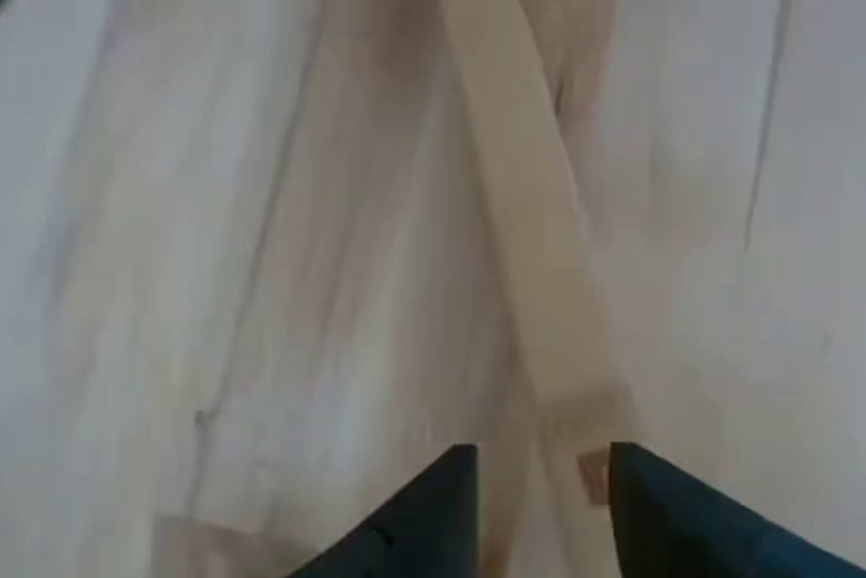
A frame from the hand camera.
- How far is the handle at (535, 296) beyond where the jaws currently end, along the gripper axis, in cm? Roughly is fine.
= 5
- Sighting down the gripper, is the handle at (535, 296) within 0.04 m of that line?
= yes
